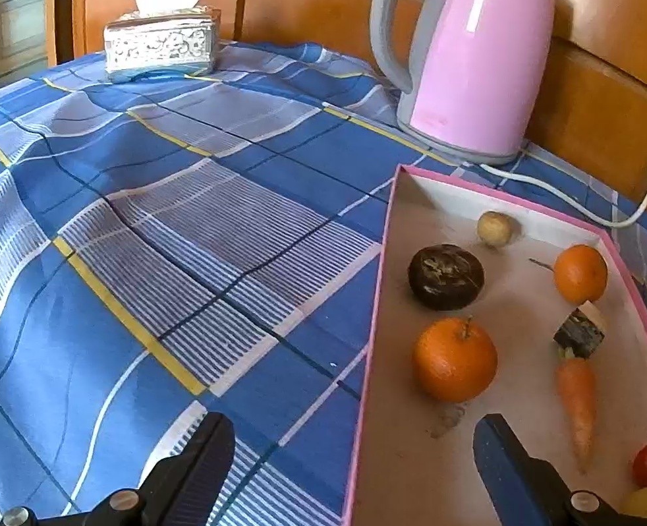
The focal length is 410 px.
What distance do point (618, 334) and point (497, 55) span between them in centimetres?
27.2

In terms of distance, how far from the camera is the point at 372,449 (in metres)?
0.16

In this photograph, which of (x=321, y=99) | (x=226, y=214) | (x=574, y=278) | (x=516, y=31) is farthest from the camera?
(x=321, y=99)

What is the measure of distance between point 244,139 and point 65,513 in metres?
0.34

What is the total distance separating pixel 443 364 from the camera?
16.1cm

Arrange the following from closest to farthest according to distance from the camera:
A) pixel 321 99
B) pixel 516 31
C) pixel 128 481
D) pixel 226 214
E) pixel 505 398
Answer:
pixel 128 481
pixel 505 398
pixel 226 214
pixel 516 31
pixel 321 99

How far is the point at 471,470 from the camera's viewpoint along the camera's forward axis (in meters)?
0.15

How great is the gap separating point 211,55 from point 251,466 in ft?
1.88

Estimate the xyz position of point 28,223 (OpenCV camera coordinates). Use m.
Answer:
(-0.227, -0.037, 0.250)

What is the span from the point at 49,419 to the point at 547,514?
0.775ft

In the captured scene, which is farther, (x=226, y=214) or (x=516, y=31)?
(x=516, y=31)

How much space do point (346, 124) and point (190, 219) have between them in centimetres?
21.9

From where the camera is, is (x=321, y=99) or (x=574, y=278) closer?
(x=574, y=278)

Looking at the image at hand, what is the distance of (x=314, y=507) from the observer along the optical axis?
137 mm

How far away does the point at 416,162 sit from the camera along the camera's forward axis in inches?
14.65

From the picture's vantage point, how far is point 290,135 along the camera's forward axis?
15.30 inches

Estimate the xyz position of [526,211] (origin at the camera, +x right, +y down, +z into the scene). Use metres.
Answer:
(0.161, -0.045, 0.293)

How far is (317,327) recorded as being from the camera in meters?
0.21

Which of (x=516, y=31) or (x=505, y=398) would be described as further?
(x=516, y=31)

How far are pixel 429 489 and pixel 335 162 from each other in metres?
0.28

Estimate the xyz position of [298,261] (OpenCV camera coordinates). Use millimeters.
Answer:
(-15, -1, 246)

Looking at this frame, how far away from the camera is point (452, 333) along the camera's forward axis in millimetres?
166

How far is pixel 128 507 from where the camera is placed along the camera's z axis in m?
0.06
